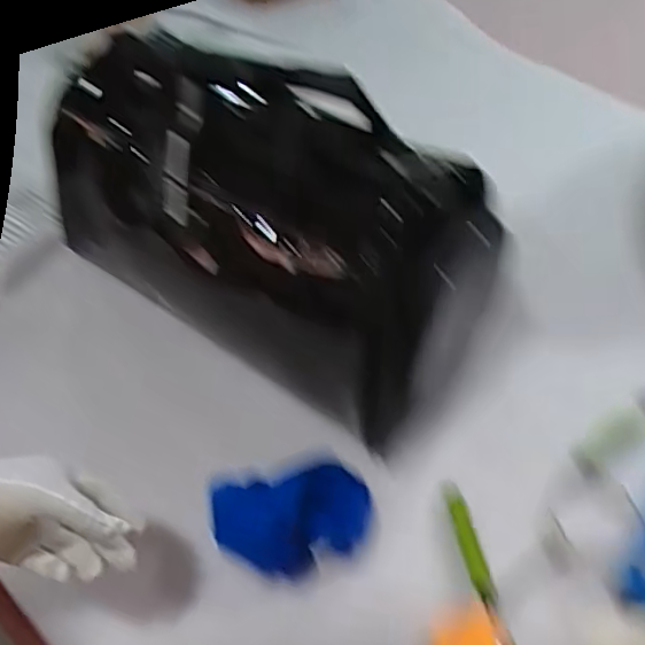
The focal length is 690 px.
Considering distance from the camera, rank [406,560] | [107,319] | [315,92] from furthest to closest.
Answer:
[107,319] → [406,560] → [315,92]

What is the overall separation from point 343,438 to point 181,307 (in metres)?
0.237

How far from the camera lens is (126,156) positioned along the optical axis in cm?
68.4

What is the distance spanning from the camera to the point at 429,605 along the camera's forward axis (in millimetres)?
604

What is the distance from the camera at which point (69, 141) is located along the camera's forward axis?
2.446ft

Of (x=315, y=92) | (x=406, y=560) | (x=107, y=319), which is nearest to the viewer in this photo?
(x=315, y=92)

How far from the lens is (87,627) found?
60.7 cm

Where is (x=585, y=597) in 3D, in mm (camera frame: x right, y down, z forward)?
(232, 242, 609)

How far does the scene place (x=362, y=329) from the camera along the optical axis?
2.166ft

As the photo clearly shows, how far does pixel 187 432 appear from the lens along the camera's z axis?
779mm

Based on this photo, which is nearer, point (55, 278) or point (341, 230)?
point (341, 230)

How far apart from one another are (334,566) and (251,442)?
18.4 cm

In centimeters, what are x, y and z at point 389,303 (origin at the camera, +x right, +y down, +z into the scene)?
(6.1, -1.7, 62.9)

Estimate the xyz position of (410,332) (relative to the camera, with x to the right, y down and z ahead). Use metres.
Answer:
(0.081, 0.009, 0.636)

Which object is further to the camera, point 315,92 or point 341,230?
point 341,230

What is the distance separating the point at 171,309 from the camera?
0.804 meters

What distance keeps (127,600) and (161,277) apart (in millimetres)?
338

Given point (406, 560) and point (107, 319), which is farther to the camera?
point (107, 319)

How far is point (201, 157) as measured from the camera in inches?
25.40

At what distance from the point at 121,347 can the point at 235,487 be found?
253 millimetres

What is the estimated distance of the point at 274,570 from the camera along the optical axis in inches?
24.63

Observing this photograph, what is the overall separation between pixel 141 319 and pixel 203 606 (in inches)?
13.62

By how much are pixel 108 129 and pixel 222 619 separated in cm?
47.5
